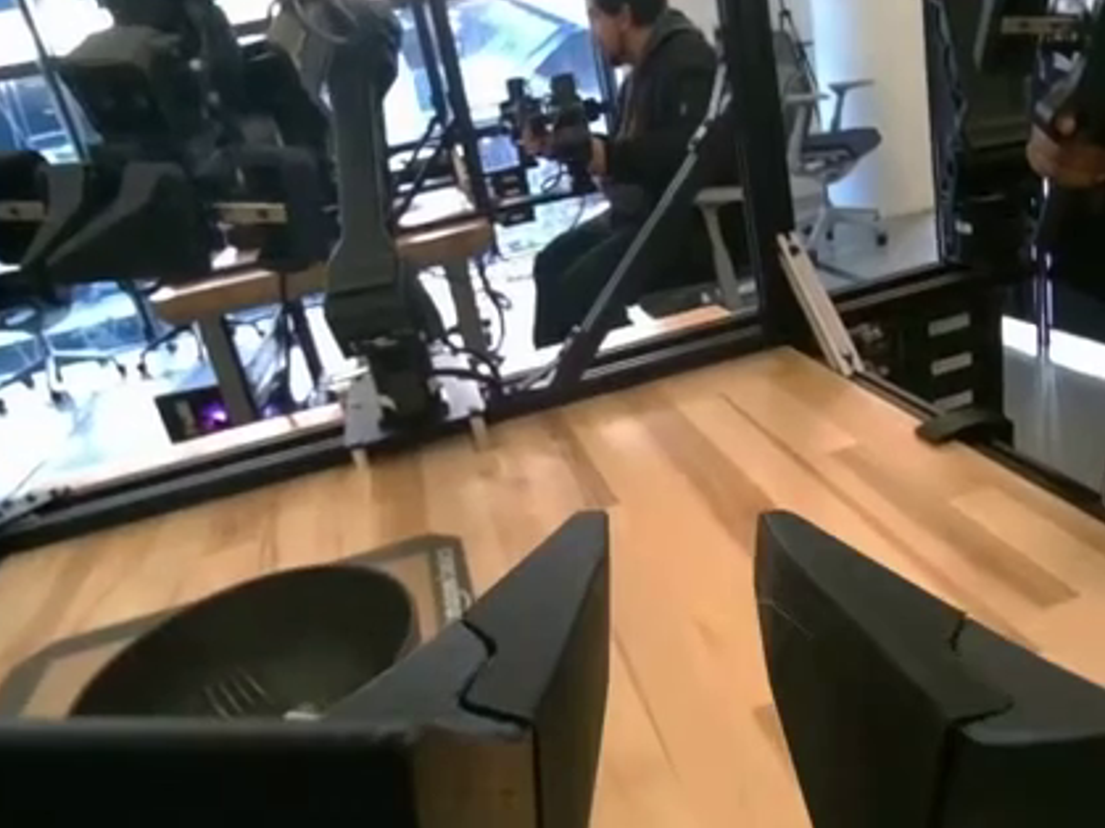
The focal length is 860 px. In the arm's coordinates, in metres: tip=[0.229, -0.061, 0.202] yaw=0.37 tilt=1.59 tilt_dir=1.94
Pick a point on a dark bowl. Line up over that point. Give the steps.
Dark bowl: pixel (272, 647)
Going straight down, the gripper lands: below the picture
Gap right in the picture ≈ -0.227 m
Gap up in the picture ≈ 0.272 m
Picture right, in the arm's axes = (cos(yaw), sin(yaw)) = (cos(0.37), sin(0.37)) = (0.932, 0.362)
Picture up, in the arm's axes = (-sin(yaw), cos(yaw)) = (-0.362, 0.932)
Move = gap right * picture right + gap up * picture up = -0.227 * (0.932, 0.362) + 0.272 * (-0.362, 0.932) = (-0.310, 0.171) m
New position = tip + move = (0.229, -0.061) + (-0.310, 0.171) = (-0.081, 0.110) m
Length of the move = sqrt((-0.310)^2 + 0.171^2) = 0.354 m
Lined up to begin with (within 0.02 m)? 0.354 >= 0.02, so no
